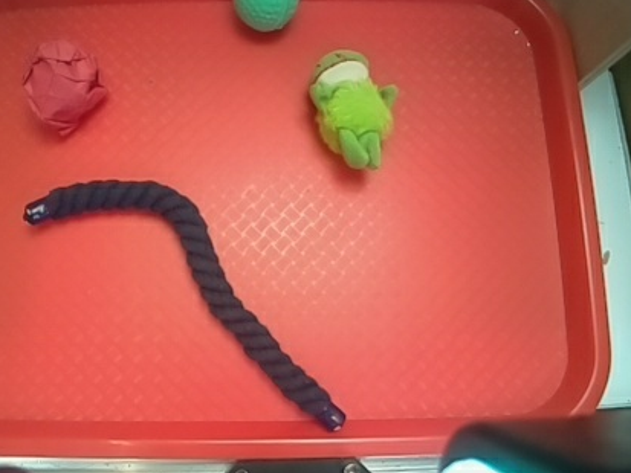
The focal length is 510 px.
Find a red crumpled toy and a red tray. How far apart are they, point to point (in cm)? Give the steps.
Red crumpled toy: at (61, 87), depth ≈ 27.7 cm
Red tray: at (477, 302), depth ≈ 30.1 cm
Gap across the image ≈ 27.1 cm
Depth gap = 30.1 - 27.7 = 2.4 cm
Total distance = √(gap across the image² + depth gap²) = √(27.1² + 2.4²) = 27.2 cm
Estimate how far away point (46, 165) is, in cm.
30.5
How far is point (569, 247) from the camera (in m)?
0.301
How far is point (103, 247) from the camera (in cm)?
30.0
